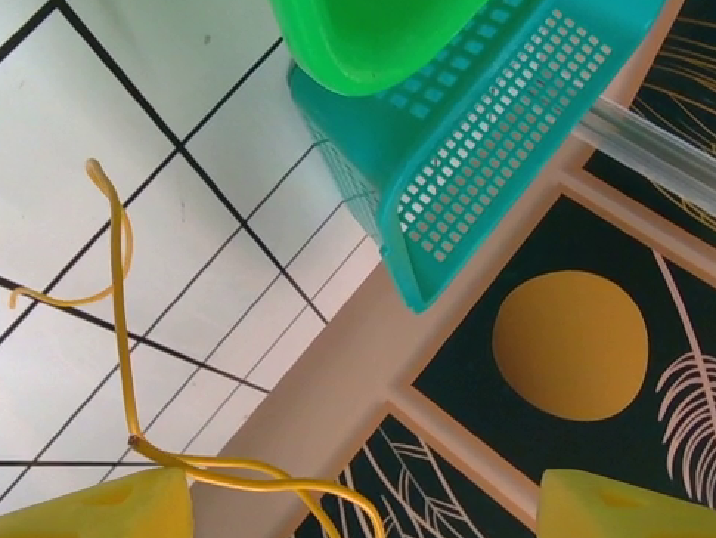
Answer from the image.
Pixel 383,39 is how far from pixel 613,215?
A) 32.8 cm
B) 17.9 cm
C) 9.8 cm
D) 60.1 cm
D)
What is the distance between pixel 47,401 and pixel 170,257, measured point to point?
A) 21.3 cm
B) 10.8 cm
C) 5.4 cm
B)
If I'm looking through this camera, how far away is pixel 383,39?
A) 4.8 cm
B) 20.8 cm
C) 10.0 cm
B)
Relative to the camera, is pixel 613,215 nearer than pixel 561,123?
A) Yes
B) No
B)
